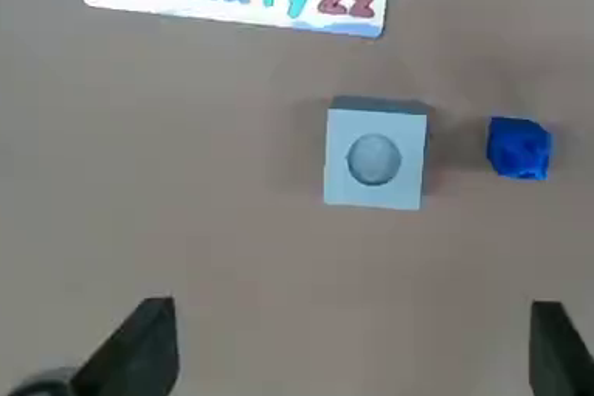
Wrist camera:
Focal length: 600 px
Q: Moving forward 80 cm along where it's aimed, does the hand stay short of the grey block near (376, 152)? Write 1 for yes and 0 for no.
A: 0
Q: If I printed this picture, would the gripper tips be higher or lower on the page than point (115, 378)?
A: higher
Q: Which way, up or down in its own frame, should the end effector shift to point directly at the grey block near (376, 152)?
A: down
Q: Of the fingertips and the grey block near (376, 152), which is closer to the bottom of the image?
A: the fingertips
